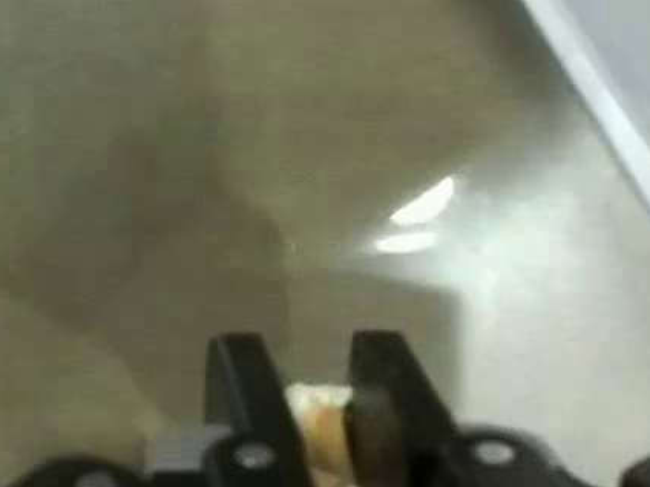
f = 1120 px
Guess how far pixel (13, 176) is from the lens. -> 17.9 cm.
Any idea how far pixel (540, 423) is from pixel (554, 175)? -> 4.3 cm.
Estimate how far pixel (446, 195) lies from pixel (445, 95) in the physical scene. -> 1.6 cm.
pixel (446, 195) further than 10 cm from cam
Yes or no? -> Yes.
Tell me how far into the scene pixel (554, 175) sits, measured from the camera. -> 19.8 cm.
distance from camera to pixel (445, 95)? -> 19.2 cm.
